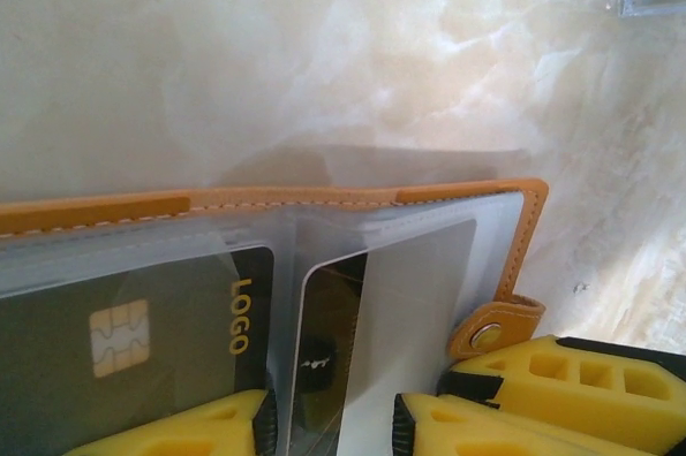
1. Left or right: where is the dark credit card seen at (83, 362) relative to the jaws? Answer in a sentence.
The answer is left.
